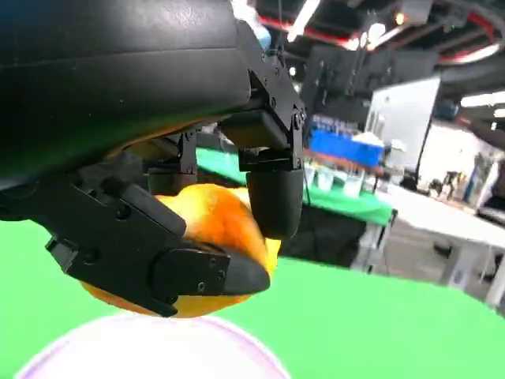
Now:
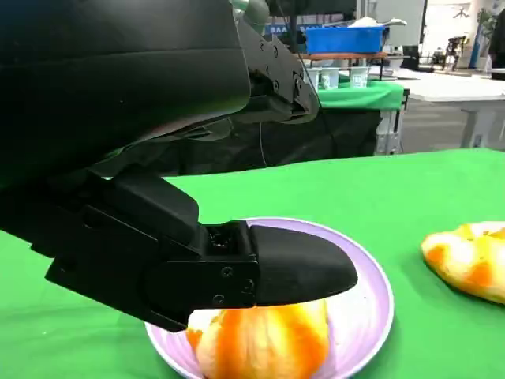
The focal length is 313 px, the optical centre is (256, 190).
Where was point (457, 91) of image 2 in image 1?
[444, 222]
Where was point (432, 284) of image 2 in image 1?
out of view
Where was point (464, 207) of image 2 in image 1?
[425, 357]
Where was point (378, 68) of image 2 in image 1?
[374, 180]
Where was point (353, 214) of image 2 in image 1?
[303, 333]
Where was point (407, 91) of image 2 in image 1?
[395, 211]
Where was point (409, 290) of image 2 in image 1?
out of view
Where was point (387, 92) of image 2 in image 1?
[376, 207]
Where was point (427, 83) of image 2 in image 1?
[419, 206]
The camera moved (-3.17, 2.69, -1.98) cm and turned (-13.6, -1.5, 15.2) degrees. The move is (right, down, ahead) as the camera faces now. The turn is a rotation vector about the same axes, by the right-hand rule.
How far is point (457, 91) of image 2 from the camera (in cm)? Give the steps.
In image 1: (444, 222)
Lens distortion: small
Corrected for the turn = (444, 222) rotated by (13.6, 1.5, -15.2) degrees = (452, 94)
Shift in x = 452 - 457 = -5 px, too small to triangulate
Estimated depth ≈ 102.3 cm
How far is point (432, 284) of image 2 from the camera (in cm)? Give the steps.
In image 1: out of view, so can't triangulate
Estimated depth ≈ 28.0 cm
